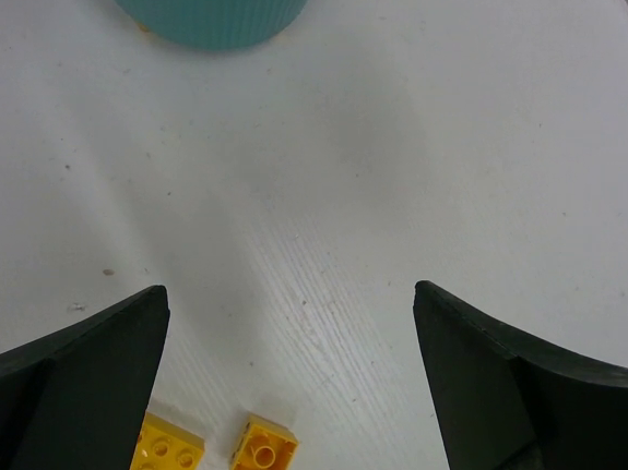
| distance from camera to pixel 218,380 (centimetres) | 27.4 |
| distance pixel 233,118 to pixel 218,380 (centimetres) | 17.4 |
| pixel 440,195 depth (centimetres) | 32.9 |
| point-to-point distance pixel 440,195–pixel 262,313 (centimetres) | 15.9 |
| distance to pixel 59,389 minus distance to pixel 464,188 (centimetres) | -25.3 |
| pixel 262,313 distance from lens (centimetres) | 28.6 |
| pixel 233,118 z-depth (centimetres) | 29.3 |
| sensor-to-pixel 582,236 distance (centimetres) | 36.0 |
